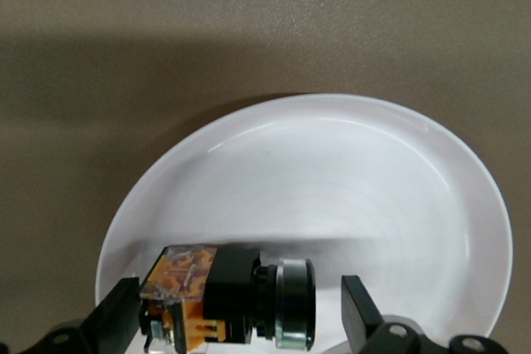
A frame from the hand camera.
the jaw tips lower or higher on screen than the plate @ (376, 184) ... lower
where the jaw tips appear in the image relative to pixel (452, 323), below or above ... above
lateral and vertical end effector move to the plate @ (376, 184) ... 0.062 m right / 0.049 m up
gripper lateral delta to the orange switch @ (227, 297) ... 0.003 m left
